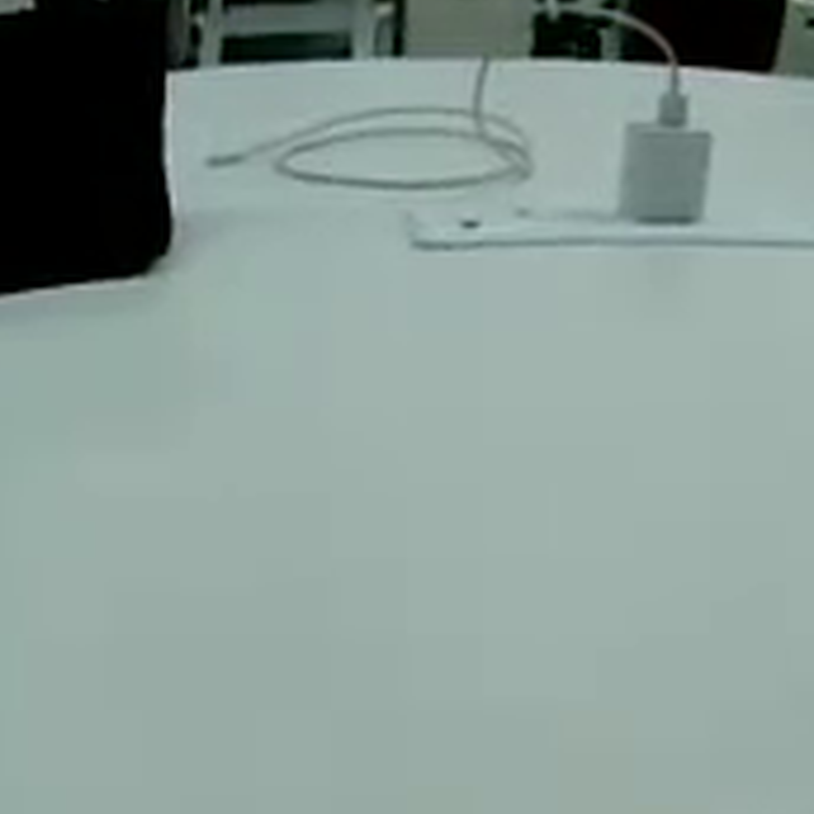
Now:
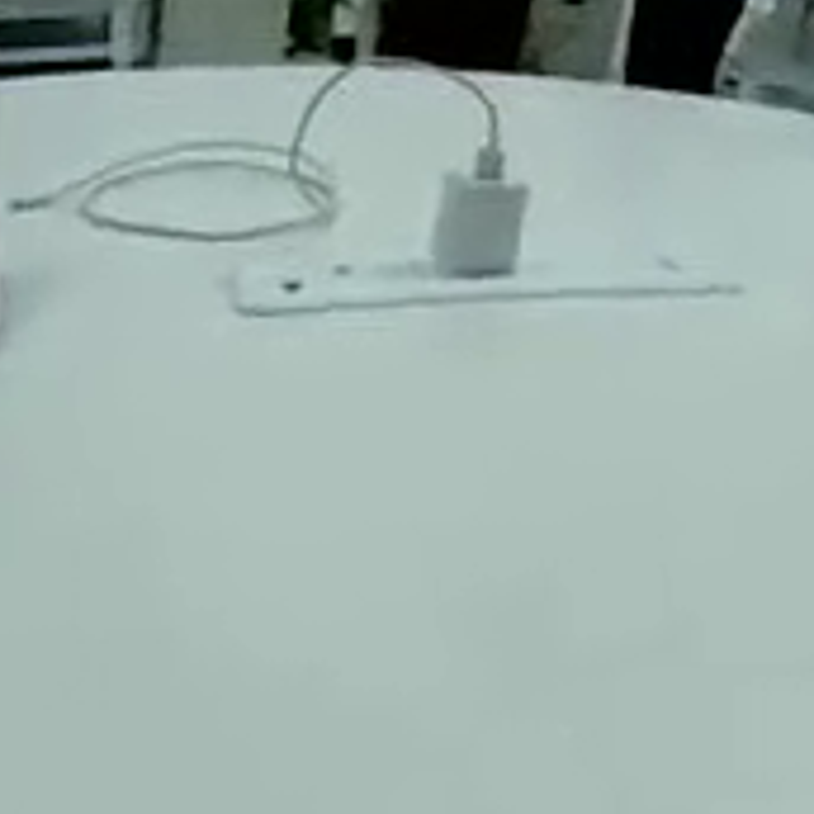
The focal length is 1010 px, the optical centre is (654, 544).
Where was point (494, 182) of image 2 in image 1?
[677, 128]
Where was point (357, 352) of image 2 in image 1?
[526, 279]
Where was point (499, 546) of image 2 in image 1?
[633, 442]
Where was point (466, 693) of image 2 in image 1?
[564, 565]
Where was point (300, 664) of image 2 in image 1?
[398, 528]
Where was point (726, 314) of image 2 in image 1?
out of view
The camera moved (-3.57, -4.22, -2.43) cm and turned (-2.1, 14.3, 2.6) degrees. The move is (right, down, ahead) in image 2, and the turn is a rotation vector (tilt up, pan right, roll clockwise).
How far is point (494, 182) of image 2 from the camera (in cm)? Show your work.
Same point in image 1: (677, 128)
Lens distortion: too large to triangulate
Depth ≈ 48.8 cm
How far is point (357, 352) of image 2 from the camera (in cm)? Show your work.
Same point in image 1: (526, 279)
Lens distortion: too large to triangulate
Depth ≈ 42.0 cm
